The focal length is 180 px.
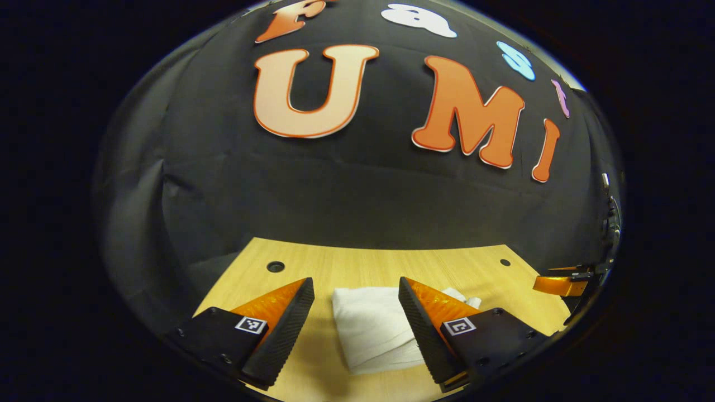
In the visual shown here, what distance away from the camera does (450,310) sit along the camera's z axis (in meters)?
0.10

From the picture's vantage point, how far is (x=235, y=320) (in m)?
0.07

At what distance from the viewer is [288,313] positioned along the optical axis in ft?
0.32

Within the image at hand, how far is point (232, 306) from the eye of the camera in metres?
0.21

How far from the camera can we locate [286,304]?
0.11 m

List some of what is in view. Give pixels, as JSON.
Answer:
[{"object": "wooden table", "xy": [357, 265]}]

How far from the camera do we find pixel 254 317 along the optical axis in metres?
0.08
